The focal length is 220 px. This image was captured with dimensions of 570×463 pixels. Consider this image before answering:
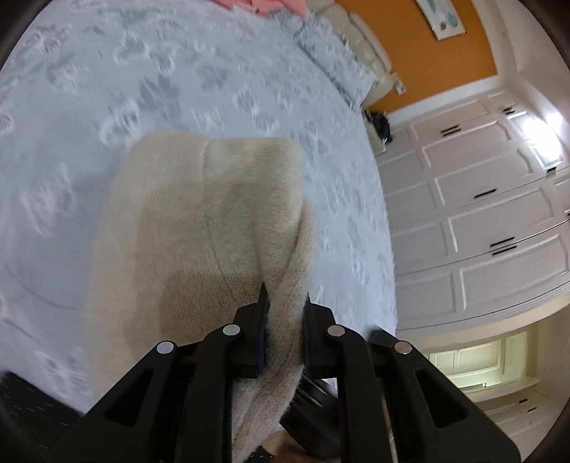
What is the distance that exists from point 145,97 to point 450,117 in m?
2.48

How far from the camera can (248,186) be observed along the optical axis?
0.502 ft

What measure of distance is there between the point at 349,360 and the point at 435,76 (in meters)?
2.52

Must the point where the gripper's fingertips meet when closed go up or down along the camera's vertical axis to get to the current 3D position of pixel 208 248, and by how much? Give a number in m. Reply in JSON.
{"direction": "up", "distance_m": 0.023}

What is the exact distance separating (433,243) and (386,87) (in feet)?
4.50

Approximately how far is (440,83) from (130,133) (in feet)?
8.41

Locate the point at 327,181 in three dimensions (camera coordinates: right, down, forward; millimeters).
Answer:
(123, -142, 604)

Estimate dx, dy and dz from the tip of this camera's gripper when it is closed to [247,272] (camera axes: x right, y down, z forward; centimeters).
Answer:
(-2.2, -0.9, 0.3)

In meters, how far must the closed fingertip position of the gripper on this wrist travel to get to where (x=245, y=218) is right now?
0.05

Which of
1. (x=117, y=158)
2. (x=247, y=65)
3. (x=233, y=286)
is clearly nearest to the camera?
(x=233, y=286)

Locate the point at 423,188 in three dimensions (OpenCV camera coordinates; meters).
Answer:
(1.174, -0.366, 1.564)

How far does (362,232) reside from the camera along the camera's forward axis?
706 millimetres

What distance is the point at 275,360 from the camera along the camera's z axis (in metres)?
0.08

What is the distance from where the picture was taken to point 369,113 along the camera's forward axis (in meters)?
1.95

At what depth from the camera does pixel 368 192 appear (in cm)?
89.5

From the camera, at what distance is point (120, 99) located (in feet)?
0.68

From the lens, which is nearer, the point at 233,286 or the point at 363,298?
the point at 233,286

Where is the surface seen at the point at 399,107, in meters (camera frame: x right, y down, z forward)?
(1.252, -1.346, 1.863)

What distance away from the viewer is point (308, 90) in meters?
0.76

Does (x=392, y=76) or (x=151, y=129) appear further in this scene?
(x=392, y=76)

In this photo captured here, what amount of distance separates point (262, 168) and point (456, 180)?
1879 millimetres

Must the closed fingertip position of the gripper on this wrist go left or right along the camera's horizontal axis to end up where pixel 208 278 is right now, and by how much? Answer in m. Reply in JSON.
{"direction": "left", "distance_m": 0.048}

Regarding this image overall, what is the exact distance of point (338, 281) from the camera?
0.50 m

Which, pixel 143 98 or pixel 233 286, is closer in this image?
pixel 233 286

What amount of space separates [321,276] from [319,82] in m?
0.99

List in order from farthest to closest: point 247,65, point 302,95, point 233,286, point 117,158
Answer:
point 302,95 → point 247,65 → point 117,158 → point 233,286

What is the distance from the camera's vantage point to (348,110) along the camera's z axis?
1.18m
